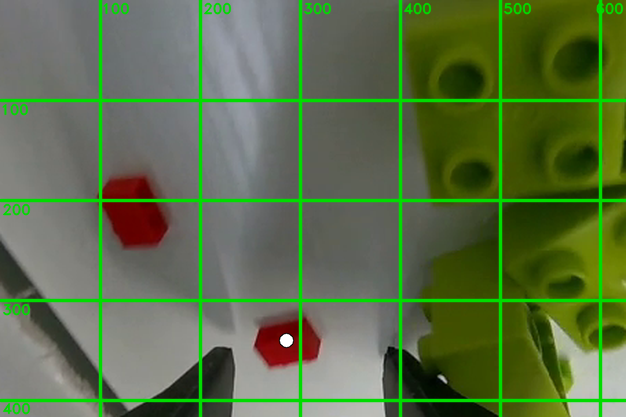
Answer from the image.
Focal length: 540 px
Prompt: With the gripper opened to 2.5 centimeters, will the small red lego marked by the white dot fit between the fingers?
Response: Yes.

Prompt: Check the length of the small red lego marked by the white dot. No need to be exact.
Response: 2 centimeters.

